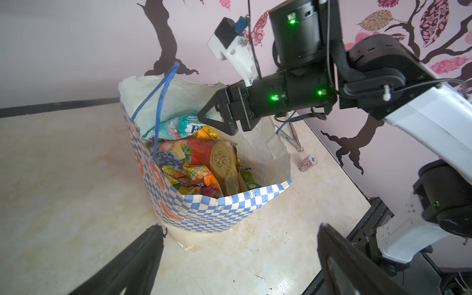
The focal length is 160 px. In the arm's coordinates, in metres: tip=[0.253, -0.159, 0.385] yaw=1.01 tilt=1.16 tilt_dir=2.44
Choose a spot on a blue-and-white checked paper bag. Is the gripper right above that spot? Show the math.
Blue-and-white checked paper bag: at (199, 213)
Spot straight below the gripper: (188, 268)
Error right in the picture ~ -0.010 m (measured in the arm's xy plane; from this camera angle, the point appears right of the landing spot)
Error up in the picture ~ 0.052 m
Picture right, in the arm's axes = (cos(yaw), sin(yaw)) = (cos(1.01), sin(1.01)) = (0.532, 0.847)
Picture up, in the arm's axes = (-sin(yaw), cos(yaw)) = (-0.847, 0.532)
Move = error right * picture right + error up * picture up = -0.010 * (0.532, 0.847) + 0.052 * (-0.847, 0.532) = (-0.049, 0.019) m
New position = tip + move = (0.253, -0.159) + (-0.049, 0.019) = (0.204, -0.140) m
Length of the move = sqrt((-0.049)**2 + 0.019**2) = 0.053 m
Lined up (within 0.02 m)? 0.053 >= 0.02, so no
